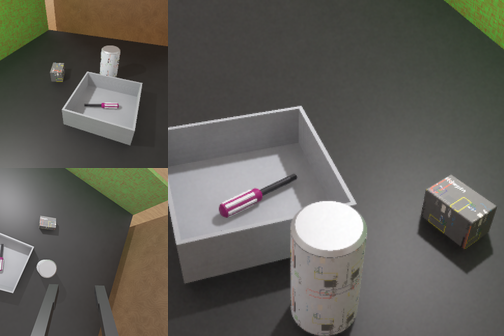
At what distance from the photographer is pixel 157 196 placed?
0.61 m

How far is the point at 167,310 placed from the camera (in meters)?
0.52

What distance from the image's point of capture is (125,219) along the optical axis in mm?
761

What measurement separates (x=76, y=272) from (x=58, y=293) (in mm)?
129

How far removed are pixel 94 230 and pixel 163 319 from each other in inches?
20.01

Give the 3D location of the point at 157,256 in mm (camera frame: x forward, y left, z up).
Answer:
(659, -390, -25)

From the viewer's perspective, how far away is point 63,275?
0.57 meters

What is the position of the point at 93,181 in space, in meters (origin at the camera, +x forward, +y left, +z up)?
(0.647, -0.049, 0.379)

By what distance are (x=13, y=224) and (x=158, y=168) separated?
8.089 ft

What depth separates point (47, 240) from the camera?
552mm

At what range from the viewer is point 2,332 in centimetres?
46.0

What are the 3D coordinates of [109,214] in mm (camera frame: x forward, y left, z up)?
(711, -145, 222)

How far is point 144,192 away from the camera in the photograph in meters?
0.61

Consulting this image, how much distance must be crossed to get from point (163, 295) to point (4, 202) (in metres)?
0.80

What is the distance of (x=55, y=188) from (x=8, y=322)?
2.057ft

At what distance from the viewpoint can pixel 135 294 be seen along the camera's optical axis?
2.231 feet

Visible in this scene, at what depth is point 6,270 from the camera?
1.554 ft

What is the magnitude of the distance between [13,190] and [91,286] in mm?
577
